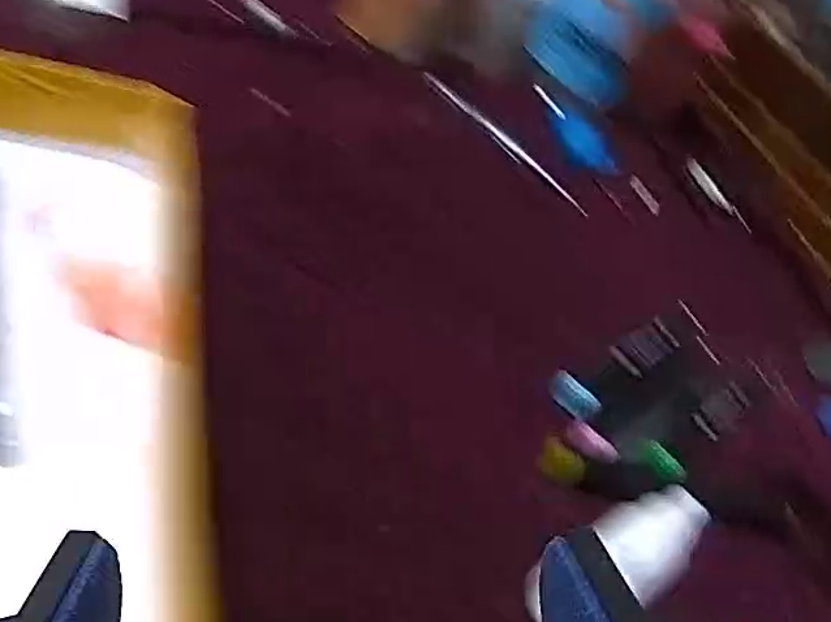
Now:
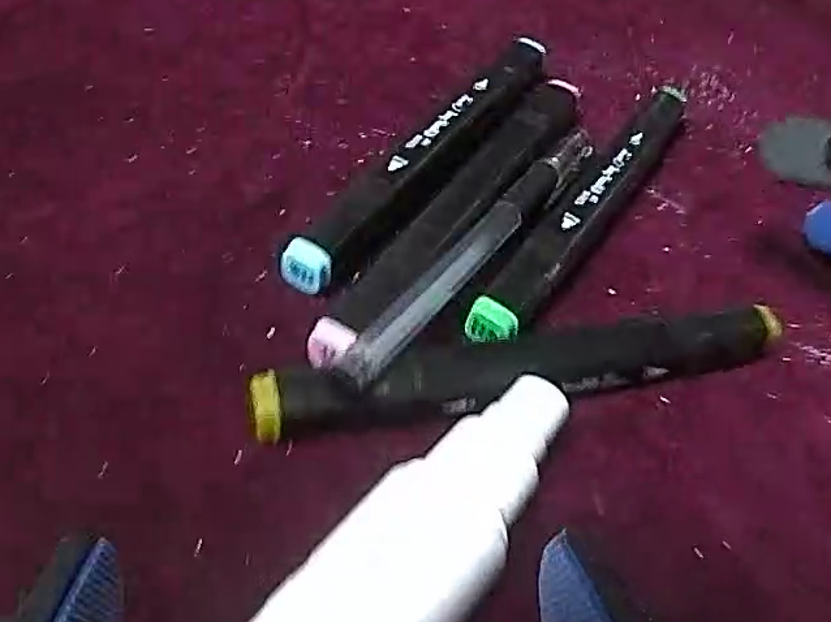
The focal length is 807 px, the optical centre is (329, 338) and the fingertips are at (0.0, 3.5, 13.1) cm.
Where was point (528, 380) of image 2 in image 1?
[685, 493]
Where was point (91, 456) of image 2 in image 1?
[450, 449]
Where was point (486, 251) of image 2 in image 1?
[664, 419]
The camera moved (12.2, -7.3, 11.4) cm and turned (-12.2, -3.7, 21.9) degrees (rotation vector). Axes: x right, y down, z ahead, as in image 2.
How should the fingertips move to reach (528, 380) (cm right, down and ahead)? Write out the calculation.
Same point in image 1: (685, 493)
Lens distortion: too large to triangulate
Estimated depth: about 18.9 cm
Right of the camera = (x - centre x) * depth / focal length = (528 - 329) * 18.9 / 807 = 4.7 cm
Down from the camera = (y - centre y) * depth / focal length = (380 - 338) * 18.9 / 807 = 1.0 cm
Offset = (right, down, depth) - fingertips = (4.7, 1.0, 18.9) - (0.0, 3.5, 13.1) = (4.7, -2.5, 5.8) cm
Is that point where the fingertips would close? no
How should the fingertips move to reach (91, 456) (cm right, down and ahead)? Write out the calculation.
Same point in image 1: (450, 449)
Lens distortion: small
With the camera's turn undone = (450, 449) rotated by (12.2, 3.7, -21.9) degrees = (503, 217)
Parallax in x = 503 - 91 = 412 px
Pixels from centre = 503 - 329 = 174 px
Depth = (focal length * move right - pixels from centre * move ahead) / parallax = (807 * 12.2 - 174 * 11.4) / 412 = (9845.4 - 1983.6) / 412 = 7861.8 / 412 = 19.1 cm
Right of the camera: about -5.8 cm
Down from the camera: about 2.9 cm
Offset = (right, down, depth) - fingertips = (-5.8, 2.9, 19.1) - (0.0, 3.5, 13.1) = (-5.8, -0.6, 6.0) cm
Is that point where the fingertips would close? no
